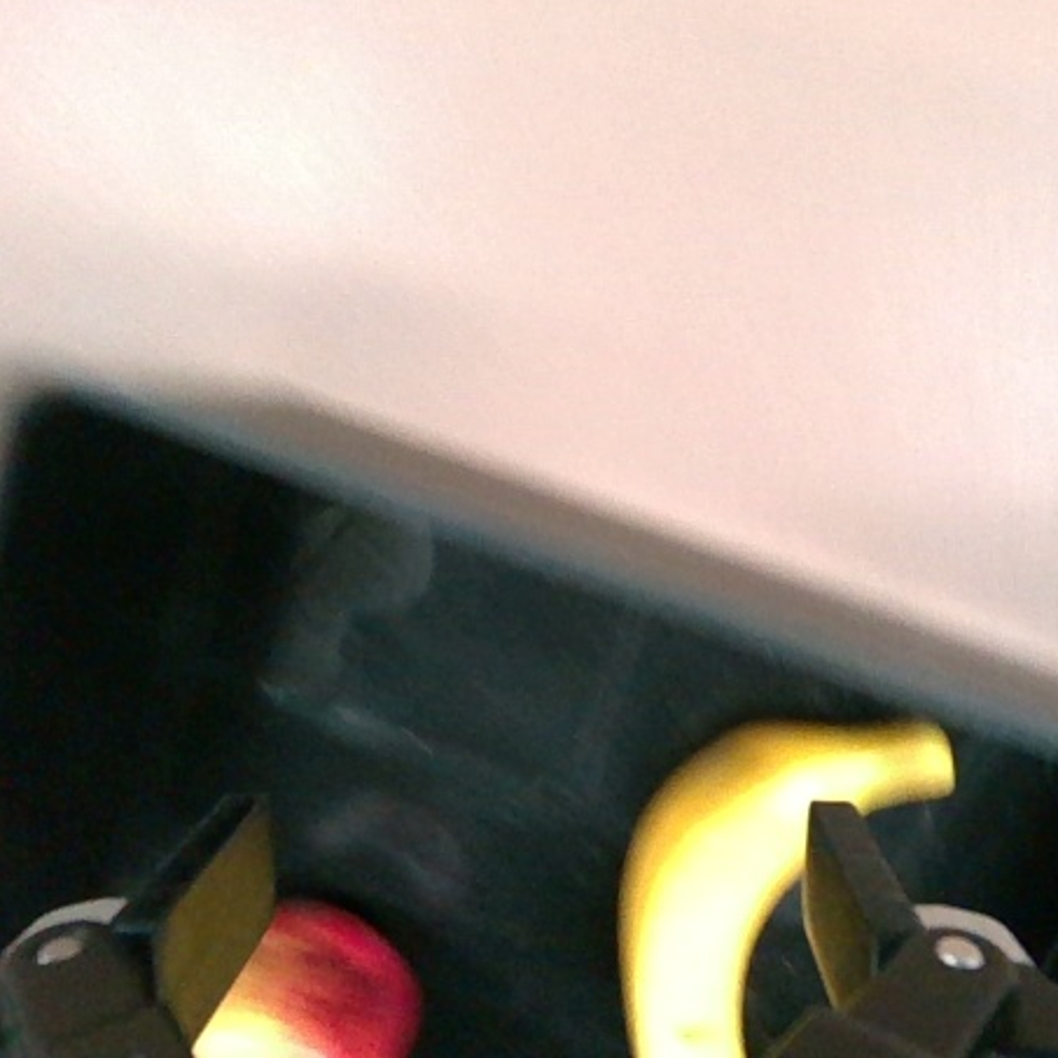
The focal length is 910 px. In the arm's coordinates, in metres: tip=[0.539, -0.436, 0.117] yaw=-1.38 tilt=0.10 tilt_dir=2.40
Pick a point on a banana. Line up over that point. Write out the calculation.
Banana: pixel (720, 834)
Spot straight below the gripper: (595, 651)
Gap right in the image ≈ 0.037 m
Gap up in the image ≈ -0.041 m
Image right, in the arm's axes = (cos(yaw), sin(yaw)) = (cos(-1.38), sin(-1.38)) = (0.190, -0.982)
Image up, in the arm's axes = (-sin(yaw), cos(yaw)) = (0.982, 0.190)
Move = gap right × image right + gap up × image up = 0.037 × (0.190, -0.982) + (-0.041) × (0.982, 0.190) = (-0.033, -0.044) m
Goal = tip + move = (0.539, -0.436) + (-0.033, -0.044) = (0.506, -0.480) m
Distance to move = √((-0.033)² + (-0.044)²) = 0.055 m
Lined up before the move (within 0.02 m)? 0.055 ≥ 0.02, so no
